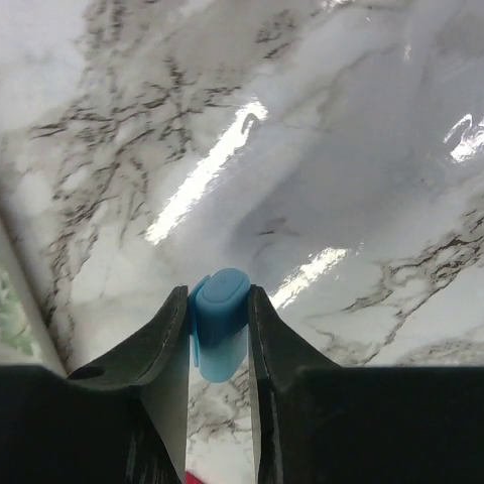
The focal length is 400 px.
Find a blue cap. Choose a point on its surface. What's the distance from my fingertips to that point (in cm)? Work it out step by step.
Where the fingertips would meet: at (221, 296), depth ~ 14.9 cm
Blue cap: at (218, 299), depth ~ 13.3 cm
Ahead = object depth - fingertip depth = 13.3 - 14.9 = -1.6 cm
Right of the fingertips ~ 0.0 cm
Down from the fingertips ~ -0.1 cm
Total distance = sqrt(ahead**2 + right**2 + down**2) = sqrt((-1.6)**2 + 0.0**2 + (-0.1)**2) = 1.6 cm
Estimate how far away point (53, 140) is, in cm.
17.3
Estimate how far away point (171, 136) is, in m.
0.158
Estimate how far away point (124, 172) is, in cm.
17.1
